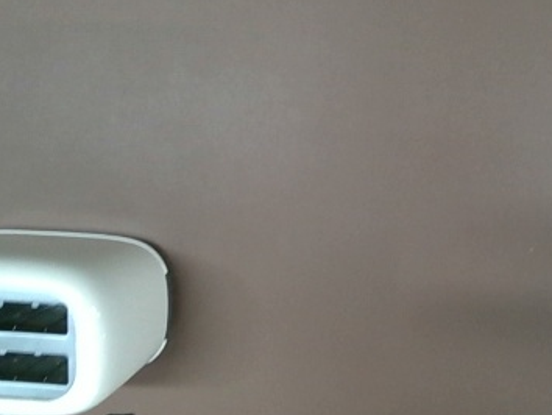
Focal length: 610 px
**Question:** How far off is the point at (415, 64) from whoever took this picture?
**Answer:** 59.7 cm

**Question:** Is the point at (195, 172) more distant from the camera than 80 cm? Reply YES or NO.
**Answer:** NO

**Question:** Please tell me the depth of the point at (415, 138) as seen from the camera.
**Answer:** 60.2 cm

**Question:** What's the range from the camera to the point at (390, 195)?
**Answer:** 61.0 cm

